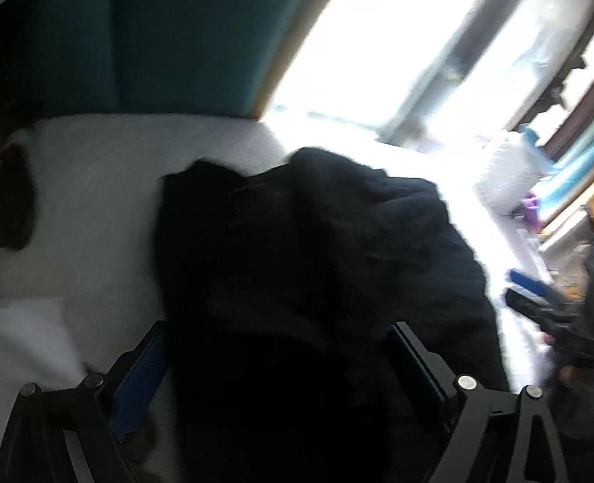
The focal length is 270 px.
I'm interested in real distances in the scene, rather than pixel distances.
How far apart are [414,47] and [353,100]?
0.435 ft

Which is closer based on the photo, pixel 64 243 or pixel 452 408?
pixel 452 408

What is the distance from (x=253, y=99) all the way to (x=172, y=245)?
16.5cm

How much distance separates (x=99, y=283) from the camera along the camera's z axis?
0.11 m

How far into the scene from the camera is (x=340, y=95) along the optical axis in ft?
1.15

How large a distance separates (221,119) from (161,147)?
7.6cm

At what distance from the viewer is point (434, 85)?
1.164ft

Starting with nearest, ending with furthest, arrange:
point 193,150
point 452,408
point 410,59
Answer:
point 452,408 < point 193,150 < point 410,59

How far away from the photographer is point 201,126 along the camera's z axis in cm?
21.6

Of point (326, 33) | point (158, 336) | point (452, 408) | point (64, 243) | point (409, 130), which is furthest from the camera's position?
point (409, 130)

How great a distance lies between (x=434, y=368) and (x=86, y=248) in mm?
177

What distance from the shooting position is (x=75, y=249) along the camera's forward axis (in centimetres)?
11.5

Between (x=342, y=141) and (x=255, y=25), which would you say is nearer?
(x=255, y=25)

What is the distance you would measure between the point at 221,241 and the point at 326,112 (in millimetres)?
311

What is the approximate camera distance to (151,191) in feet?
0.52

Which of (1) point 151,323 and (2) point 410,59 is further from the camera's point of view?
(2) point 410,59

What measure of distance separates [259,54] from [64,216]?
0.18 m

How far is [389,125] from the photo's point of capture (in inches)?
16.80

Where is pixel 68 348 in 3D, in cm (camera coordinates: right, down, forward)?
(-11.0, 5.1, 8.7)

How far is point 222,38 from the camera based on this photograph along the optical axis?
15.3 centimetres

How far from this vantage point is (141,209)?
148 mm

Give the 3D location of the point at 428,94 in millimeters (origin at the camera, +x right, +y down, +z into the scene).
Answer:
(227, -251, 371)

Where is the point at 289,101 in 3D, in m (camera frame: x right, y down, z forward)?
(-0.009, -0.193, 0.337)
